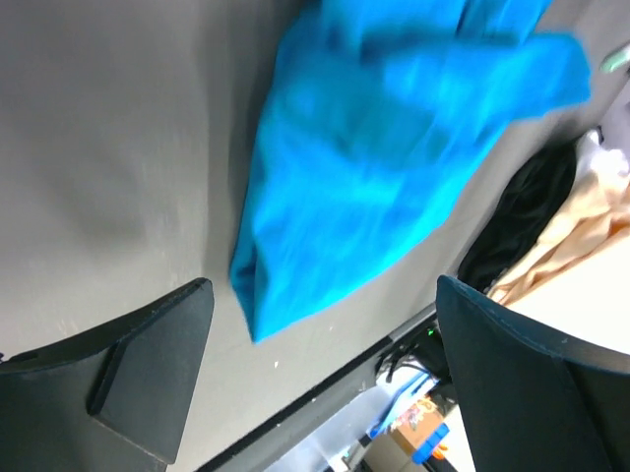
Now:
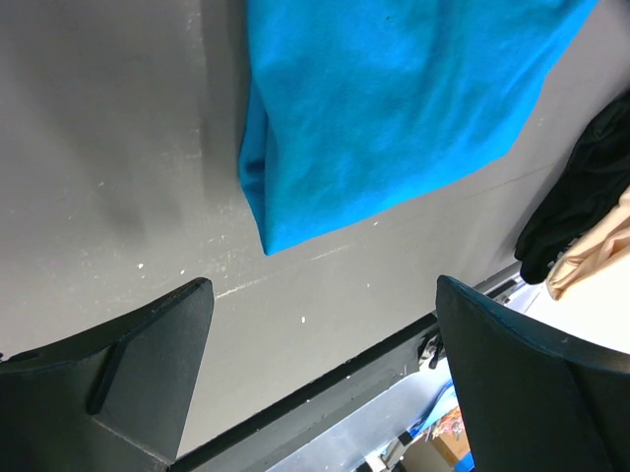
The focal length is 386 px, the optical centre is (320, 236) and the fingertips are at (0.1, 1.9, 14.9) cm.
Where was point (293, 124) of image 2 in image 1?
[279, 259]
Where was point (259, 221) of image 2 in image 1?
[248, 315]
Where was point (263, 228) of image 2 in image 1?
[251, 322]
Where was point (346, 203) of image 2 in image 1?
[317, 298]
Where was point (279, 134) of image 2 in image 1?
[269, 267]
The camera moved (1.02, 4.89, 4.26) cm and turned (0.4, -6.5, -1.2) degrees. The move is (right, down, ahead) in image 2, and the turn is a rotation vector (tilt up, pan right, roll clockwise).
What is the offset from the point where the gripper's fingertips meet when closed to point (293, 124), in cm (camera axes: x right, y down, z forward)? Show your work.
Match in image 1: (279, 259)
Lens distortion: small
Without the rotation = (279, 259) rotated by (-0.4, 6.5, 1.2) degrees = (322, 261)
Parallax in y = 261 - 124 = 137 px
Pixels from centre = 261 - 236 = 25 px
Depth = (focal length × move down - pixels from centre × move ahead) / parallax = (386 × 4.89 - 25 × 4.26) / 137 = (1887.54 - 106.5) / 137 = 1781.04 / 137 = 13.0 cm
Right of the camera = (x - centre x) × depth / focal length = (293 - 320) × 13.0 / 386 = -0.9 cm
Down from the camera = (y - centre y) × depth / focal length = (124 - 236) × 13.0 / 386 = -3.8 cm
Offset = (right, down, depth) - fingertips = (-0.9, -3.8, 13.0) - (0.1, 1.9, 14.9) = (-1.0, -5.7, -1.9) cm
Between the fingers? no
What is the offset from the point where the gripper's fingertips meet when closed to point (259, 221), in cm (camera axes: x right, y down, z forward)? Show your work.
Match in image 1: (248, 315)
Lens distortion: small
Without the rotation = (248, 315) rotated by (-0.4, 6.5, 1.2) degrees = (291, 316)
Parallax in y = 316 - 221 = 95 px
Pixels from centre = 316 - 236 = 80 px
Depth = (focal length × move down - pixels from centre × move ahead) / parallax = (386 × 4.89 - 80 × 4.26) / 95 = (1887.54 - 340.8) / 95 = 1546.74 / 95 = 16.3 cm
Right of the camera = (x - centre x) × depth / focal length = (259 - 320) × 16.3 / 386 = -2.6 cm
Down from the camera = (y - centre y) × depth / focal length = (221 - 236) × 16.3 / 386 = -0.6 cm
Offset = (right, down, depth) - fingertips = (-2.6, -0.6, 16.3) - (0.1, 1.9, 14.9) = (-2.7, -2.5, 1.4) cm
Between the fingers? no
